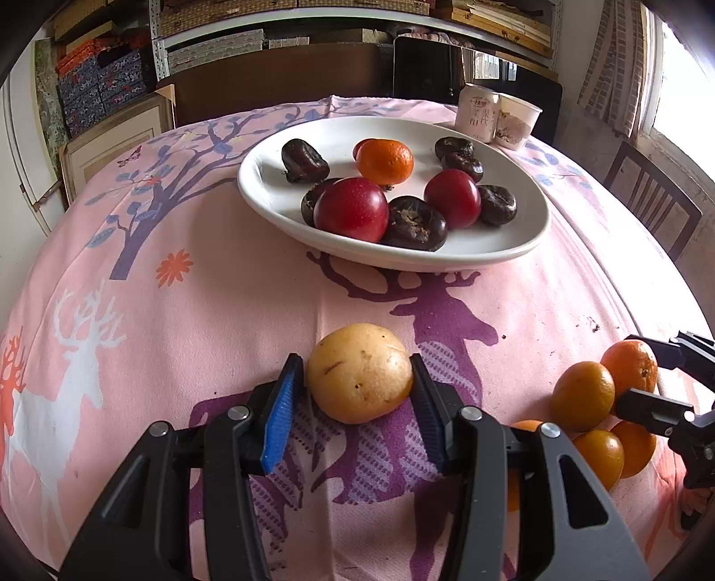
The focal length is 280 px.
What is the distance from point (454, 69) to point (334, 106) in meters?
2.325

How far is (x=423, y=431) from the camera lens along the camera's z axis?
0.281ft

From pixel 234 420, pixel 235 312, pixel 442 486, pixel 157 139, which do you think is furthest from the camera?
pixel 157 139

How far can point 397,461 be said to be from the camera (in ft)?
0.324

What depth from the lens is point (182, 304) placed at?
0.473 ft

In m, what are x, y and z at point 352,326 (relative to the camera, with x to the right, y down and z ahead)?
(-0.001, 0.013, 0.108)

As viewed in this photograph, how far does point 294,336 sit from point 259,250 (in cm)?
7.0

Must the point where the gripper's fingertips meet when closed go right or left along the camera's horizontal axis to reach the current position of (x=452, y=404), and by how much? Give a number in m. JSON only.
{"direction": "right", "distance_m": 0.033}

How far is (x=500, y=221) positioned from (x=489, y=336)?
0.091m

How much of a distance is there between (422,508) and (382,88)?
3.919 ft

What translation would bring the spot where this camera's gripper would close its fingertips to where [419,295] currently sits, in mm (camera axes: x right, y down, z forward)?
(38, -34, 24)

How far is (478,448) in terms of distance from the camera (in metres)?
0.060

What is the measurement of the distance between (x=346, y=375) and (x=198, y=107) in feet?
3.791

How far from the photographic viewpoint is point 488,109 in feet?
0.964

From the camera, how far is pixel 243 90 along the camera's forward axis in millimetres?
762

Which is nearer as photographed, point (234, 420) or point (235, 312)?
point (234, 420)

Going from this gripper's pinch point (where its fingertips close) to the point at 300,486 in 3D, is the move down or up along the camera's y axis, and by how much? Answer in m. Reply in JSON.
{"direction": "down", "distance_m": 0.044}

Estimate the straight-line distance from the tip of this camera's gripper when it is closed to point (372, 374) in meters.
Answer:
0.037

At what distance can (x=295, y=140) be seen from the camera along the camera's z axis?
196 mm

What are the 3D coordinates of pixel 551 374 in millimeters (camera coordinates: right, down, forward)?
(112, 45, 122)

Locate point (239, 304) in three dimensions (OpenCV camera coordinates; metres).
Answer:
(-0.065, 0.006, 0.146)

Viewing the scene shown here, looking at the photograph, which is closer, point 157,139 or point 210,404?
point 210,404

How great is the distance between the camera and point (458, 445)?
0.217ft

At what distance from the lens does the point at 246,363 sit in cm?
12.5

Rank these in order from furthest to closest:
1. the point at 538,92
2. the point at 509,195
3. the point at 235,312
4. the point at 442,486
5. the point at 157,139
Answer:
the point at 538,92
the point at 157,139
the point at 509,195
the point at 235,312
the point at 442,486

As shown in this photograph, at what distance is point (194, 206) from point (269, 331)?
15.7cm

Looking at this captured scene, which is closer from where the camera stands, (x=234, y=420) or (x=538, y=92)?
(x=234, y=420)
